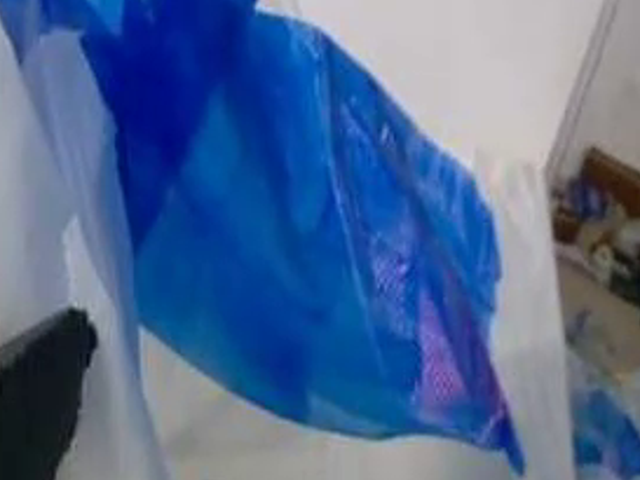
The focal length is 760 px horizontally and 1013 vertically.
quick q: pixel column 315, row 108 under 30 cm from the cam? (Y/N) Y
Work out how far pixel column 364, row 272 is from the camera's viewpoint. 14.6 cm
What is the depth value of pixel column 434, row 99? 46.7 cm
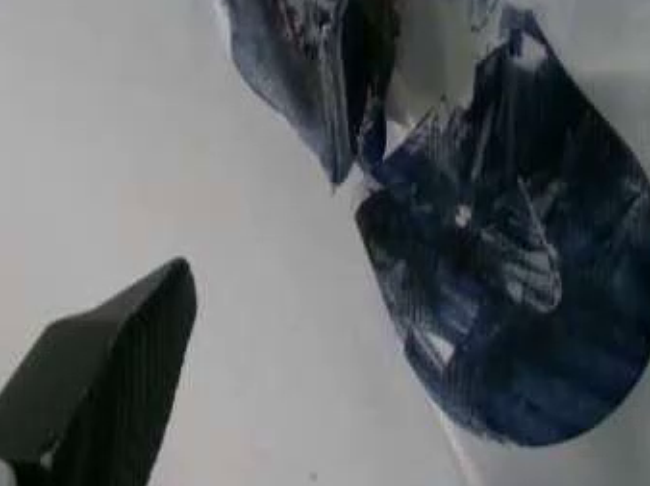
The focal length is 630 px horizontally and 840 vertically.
quick q: pixel column 70, row 429 under 5.3 cm from the cam? (Y/N) N
Work out how far pixel column 79, row 419 is from the camera's viewpoint. 8.5 cm
What is the depth value of pixel column 45, row 85? 22.9 cm
